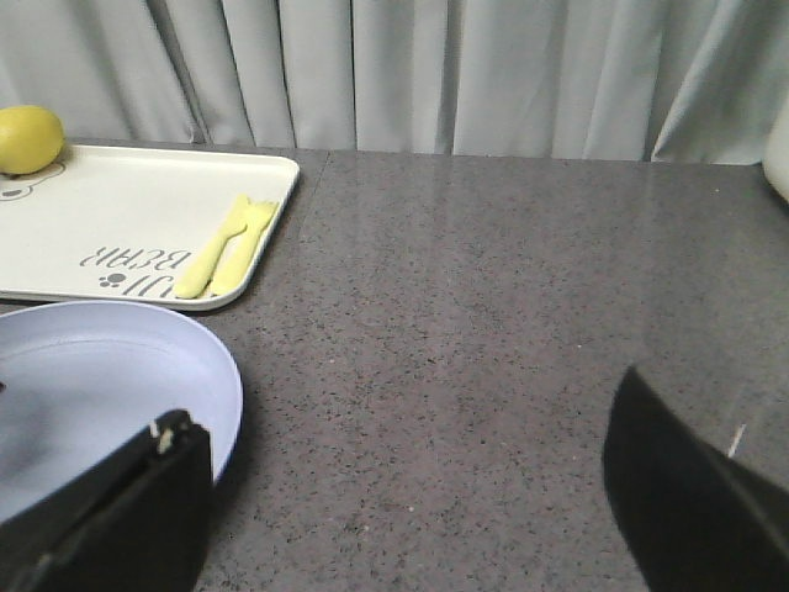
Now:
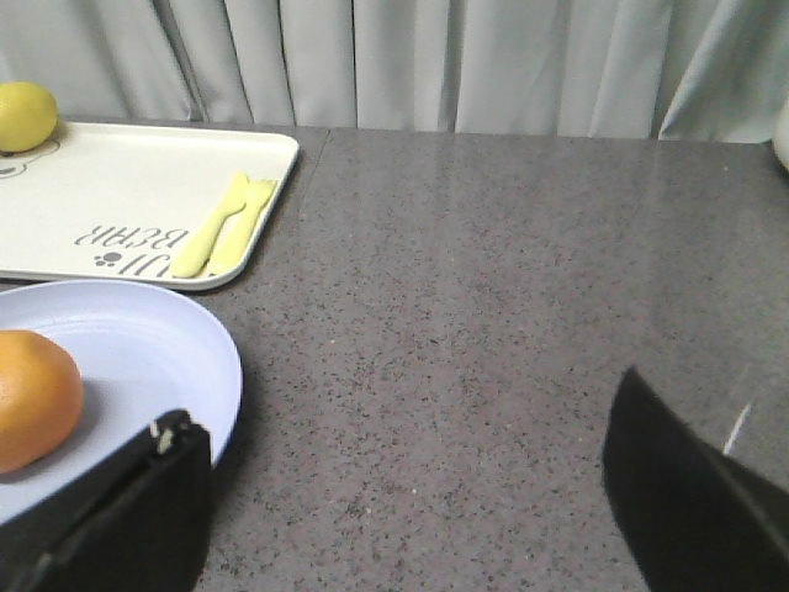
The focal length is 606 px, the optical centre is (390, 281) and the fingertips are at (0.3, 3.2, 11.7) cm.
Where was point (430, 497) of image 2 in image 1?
[427, 514]
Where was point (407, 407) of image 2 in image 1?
[404, 426]
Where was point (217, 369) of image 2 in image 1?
[218, 388]
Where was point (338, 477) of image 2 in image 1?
[337, 495]
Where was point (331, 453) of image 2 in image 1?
[330, 471]
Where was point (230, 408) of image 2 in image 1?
[231, 427]
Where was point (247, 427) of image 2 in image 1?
[247, 446]
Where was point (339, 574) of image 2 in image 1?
[338, 590]
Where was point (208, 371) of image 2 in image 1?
[210, 390]
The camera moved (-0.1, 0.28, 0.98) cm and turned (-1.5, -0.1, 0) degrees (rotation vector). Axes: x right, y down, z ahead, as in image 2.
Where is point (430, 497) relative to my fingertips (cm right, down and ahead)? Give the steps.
Same point in image 1: (427, 514)
Lens distortion: small
Without the rotation = (427, 514) rotated by (1.5, 0.1, 0) degrees = (428, 496)
Shift in x = 428 - 430 = -2 px, too small to triangulate
Depth: about 30.9 cm
Right of the camera = (x - centre x) * depth / focal length = (430 - 390) * 30.9 / 606 = 2.0 cm
Down from the camera = (y - centre y) * depth / focal length = (497 - 281) * 30.9 / 606 = 11.0 cm
Offset = (right, down, depth) - fingertips = (2.0, 11.0, 30.9) - (0.3, 3.2, 11.7) = (1.7, 7.8, 19.2) cm
If I closed now, would that point be between the fingertips? no
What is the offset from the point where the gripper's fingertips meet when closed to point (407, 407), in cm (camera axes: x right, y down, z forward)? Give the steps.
Same point in image 1: (404, 426)
Lens distortion: small
Without the rotation = (404, 426) rotated by (1.5, 0.1, 0) degrees = (405, 409)
Shift in x = 405 - 407 = -2 px, too small to triangulate
Depth: about 35.6 cm
Right of the camera = (x - centre x) * depth / focal length = (407 - 390) * 35.6 / 606 = 1.0 cm
Down from the camera = (y - centre y) * depth / focal length = (407 - 281) * 35.6 / 606 = 7.4 cm
Offset = (right, down, depth) - fingertips = (1.0, 7.4, 35.6) - (0.3, 3.2, 11.7) = (0.7, 4.2, 23.9) cm
If I closed now, would that point be between the fingertips? no
